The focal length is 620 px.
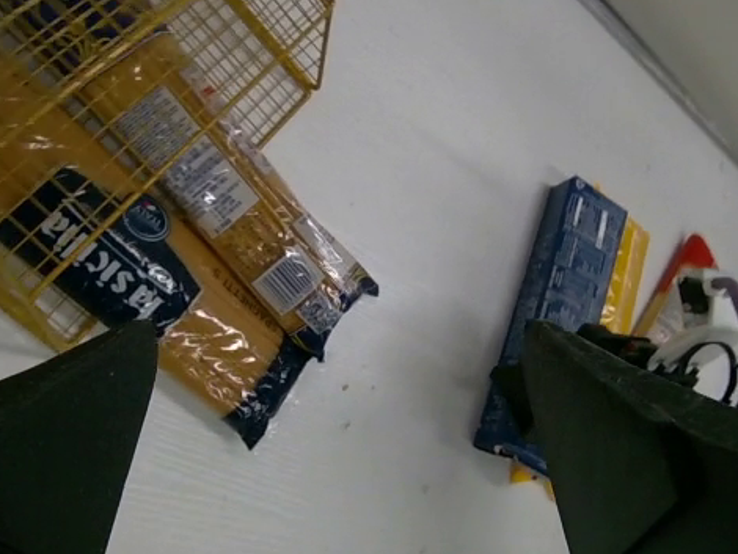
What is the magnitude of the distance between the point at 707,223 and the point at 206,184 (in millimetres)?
664

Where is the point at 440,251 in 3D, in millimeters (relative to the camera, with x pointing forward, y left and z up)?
(515, -59, 21)

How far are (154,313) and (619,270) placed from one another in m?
0.453

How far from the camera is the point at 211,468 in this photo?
0.387 meters

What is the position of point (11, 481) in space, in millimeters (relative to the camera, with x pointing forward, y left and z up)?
(90, 53, -30)

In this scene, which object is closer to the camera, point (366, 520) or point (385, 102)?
point (366, 520)

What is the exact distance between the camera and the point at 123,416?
131 mm

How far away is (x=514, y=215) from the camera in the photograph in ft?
1.872

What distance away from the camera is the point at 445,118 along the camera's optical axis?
21.05 inches

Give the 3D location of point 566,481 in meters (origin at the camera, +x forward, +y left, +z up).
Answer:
(0.122, -0.039, -0.040)

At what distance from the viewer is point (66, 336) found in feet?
1.133

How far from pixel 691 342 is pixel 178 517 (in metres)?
0.346

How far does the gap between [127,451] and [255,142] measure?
32.4cm

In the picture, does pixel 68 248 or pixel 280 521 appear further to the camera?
pixel 280 521

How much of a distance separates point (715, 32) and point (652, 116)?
11.7 centimetres

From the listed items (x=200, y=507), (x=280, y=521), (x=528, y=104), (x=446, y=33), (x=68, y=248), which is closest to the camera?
(x=68, y=248)

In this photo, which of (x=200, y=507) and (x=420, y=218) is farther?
(x=420, y=218)

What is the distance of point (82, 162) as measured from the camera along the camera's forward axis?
1.090ft

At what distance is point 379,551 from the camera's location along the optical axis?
45.2 centimetres

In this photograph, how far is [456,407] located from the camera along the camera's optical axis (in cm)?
50.8

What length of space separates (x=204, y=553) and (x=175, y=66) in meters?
0.298

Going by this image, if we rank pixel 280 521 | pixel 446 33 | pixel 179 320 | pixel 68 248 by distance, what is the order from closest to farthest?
pixel 68 248 → pixel 179 320 → pixel 280 521 → pixel 446 33

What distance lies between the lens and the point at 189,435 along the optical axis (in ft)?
1.250
